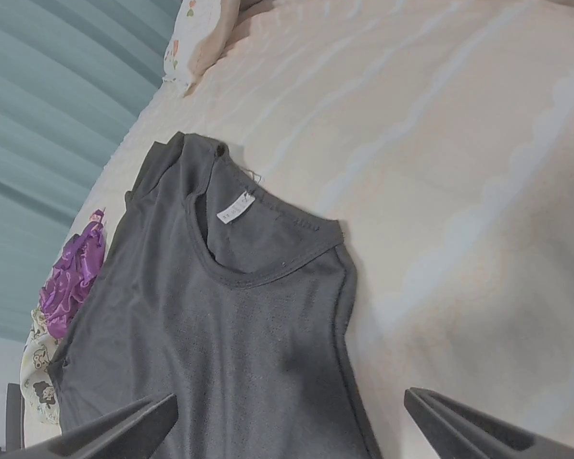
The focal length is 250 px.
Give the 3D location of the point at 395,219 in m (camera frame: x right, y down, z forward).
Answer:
(0.057, -0.006, 0.126)

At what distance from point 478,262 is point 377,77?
17.4 cm

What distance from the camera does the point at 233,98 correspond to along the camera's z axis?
352 mm

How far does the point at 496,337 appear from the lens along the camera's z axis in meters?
0.075

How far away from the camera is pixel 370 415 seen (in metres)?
0.087

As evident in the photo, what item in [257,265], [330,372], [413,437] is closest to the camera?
[413,437]

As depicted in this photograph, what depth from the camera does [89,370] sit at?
27.6cm

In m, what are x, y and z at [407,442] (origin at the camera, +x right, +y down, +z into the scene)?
(0.051, 0.085, 0.074)

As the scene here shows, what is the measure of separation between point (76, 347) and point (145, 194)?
1.021ft

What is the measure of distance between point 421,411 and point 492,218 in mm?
89

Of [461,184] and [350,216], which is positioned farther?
[350,216]

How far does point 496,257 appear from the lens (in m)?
0.089

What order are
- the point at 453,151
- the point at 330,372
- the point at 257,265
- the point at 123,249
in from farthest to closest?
1. the point at 123,249
2. the point at 257,265
3. the point at 453,151
4. the point at 330,372

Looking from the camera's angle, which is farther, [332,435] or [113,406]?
[113,406]

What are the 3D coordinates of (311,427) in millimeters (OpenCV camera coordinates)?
(12, 89, 92)

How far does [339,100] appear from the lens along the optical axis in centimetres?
20.5

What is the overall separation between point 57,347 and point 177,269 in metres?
0.483

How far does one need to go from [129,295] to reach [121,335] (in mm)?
51

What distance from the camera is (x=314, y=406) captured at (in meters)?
0.097

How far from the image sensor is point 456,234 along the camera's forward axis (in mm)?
104

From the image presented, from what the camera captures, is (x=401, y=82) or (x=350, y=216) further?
(x=401, y=82)

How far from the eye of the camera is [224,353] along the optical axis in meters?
0.142

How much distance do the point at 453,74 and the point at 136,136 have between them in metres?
0.974
